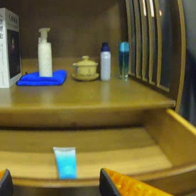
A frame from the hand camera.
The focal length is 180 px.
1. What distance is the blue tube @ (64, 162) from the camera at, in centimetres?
I'd say 32.9 cm.
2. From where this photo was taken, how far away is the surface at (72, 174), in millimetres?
That's 295 mm.
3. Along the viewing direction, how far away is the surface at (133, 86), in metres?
About 0.515 m from the camera.
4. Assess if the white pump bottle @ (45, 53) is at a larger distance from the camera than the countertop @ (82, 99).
Yes
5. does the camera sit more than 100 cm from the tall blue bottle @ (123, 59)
No
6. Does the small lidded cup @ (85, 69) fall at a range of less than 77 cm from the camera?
Yes
